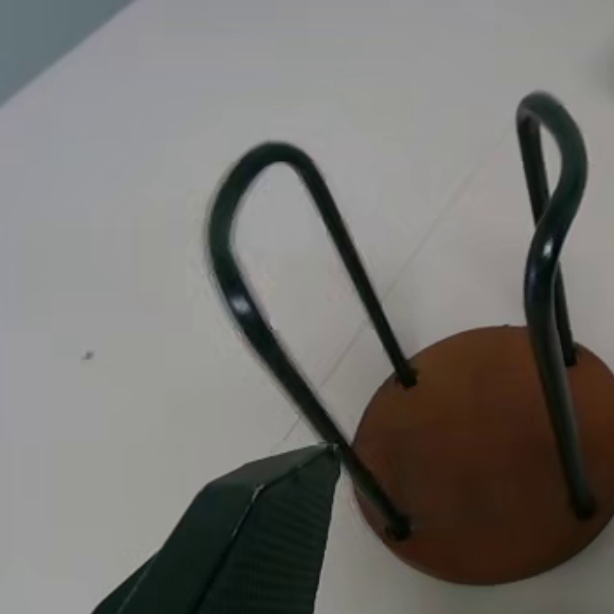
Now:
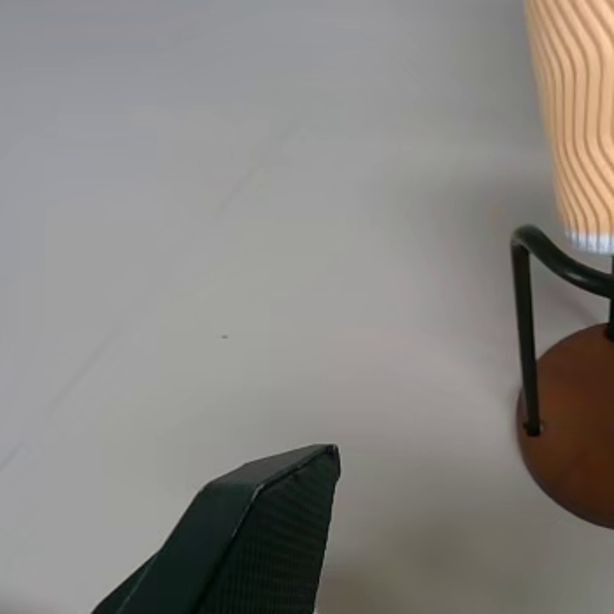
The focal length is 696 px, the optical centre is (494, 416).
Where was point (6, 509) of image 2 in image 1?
hidden
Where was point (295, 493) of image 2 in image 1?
on the gripper
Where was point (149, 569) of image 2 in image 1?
on the gripper
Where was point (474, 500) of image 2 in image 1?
out of view
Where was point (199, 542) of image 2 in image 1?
on the gripper
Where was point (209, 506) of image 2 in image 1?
on the gripper
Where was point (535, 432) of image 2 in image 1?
out of view
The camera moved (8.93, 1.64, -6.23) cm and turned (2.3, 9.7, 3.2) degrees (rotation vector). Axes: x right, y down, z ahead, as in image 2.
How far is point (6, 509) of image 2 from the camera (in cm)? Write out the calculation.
In image 1: hidden, so can't triangulate
Depth by eye ≈ 31.5 cm
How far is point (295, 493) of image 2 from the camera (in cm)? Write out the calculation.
In image 1: it moves with the camera, so can't triangulate
Depth by eye ≈ 8.7 cm
